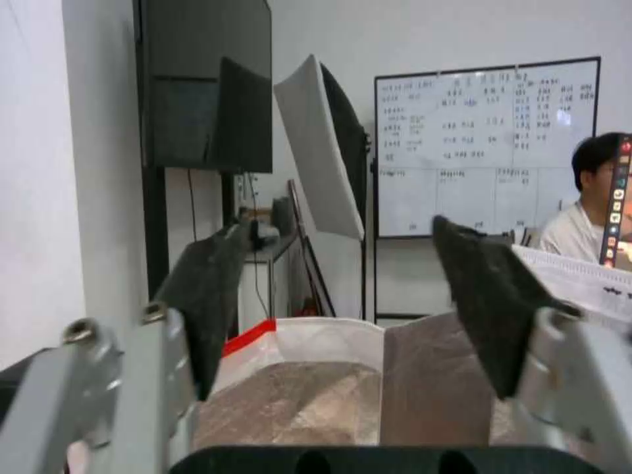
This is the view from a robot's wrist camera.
Distance from camera: which is greater, point (328, 87) or point (274, 214)?
[a] point (328, 87) [b] point (274, 214)
Answer: b
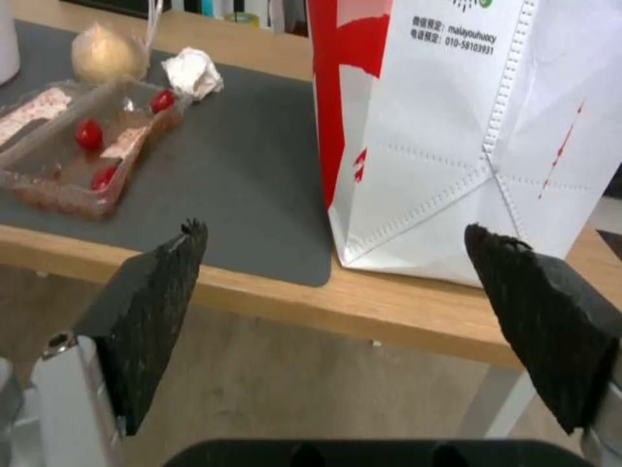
Distance from camera: which is greater, point (269, 248) or point (344, 87)?
[a] point (269, 248) [b] point (344, 87)
Answer: a
